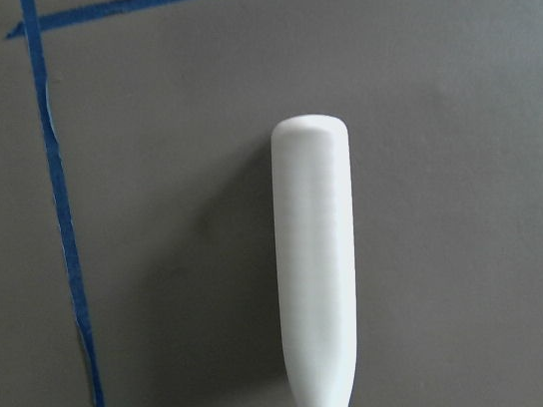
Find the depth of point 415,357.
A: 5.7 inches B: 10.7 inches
B
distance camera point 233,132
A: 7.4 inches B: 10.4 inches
B
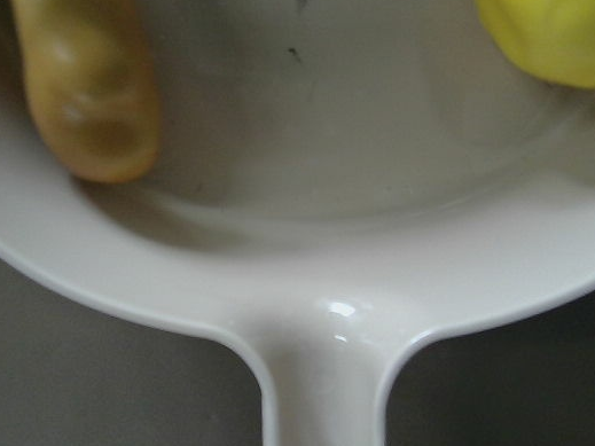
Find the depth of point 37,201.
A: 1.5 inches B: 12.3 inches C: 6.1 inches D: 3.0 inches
C
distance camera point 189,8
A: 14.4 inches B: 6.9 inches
B
